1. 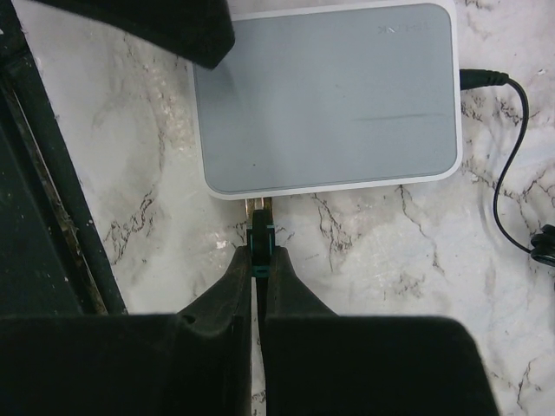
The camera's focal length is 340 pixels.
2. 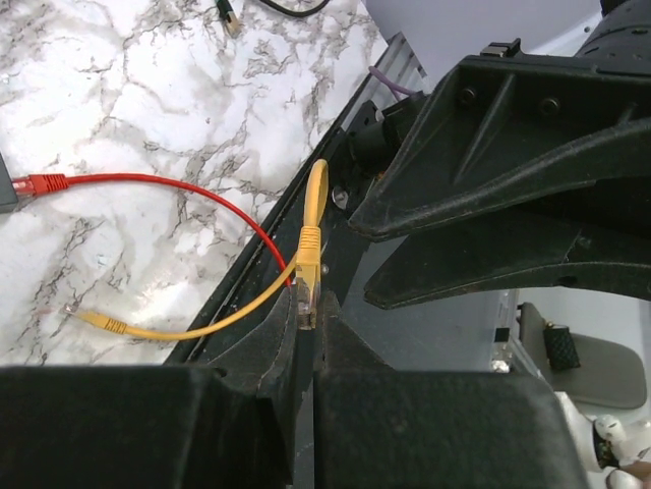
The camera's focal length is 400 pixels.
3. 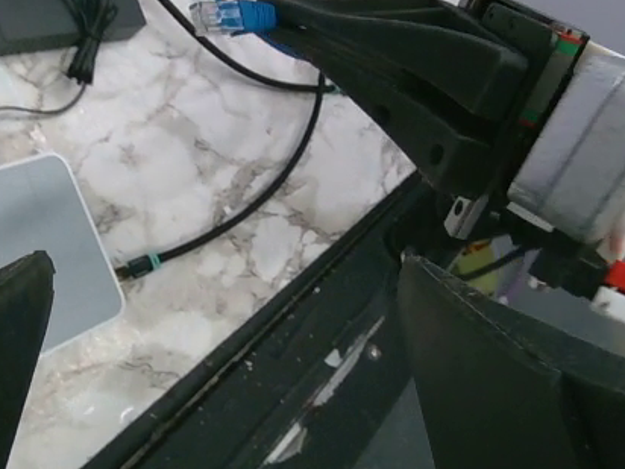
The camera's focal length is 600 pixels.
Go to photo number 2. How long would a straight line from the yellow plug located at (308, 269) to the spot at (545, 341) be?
About 236.3 cm.

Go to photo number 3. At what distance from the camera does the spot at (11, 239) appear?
About 30.0 cm from the camera.

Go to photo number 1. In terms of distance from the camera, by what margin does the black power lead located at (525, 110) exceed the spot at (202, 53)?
Approximately 6.3 cm.

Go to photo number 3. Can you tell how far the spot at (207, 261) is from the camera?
I'd estimate 41.0 cm.

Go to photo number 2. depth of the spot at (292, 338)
Approximately 9.6 cm.

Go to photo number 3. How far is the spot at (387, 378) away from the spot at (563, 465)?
Just about 44.4 cm.

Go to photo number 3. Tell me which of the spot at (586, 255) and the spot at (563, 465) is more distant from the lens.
The spot at (586, 255) is more distant.

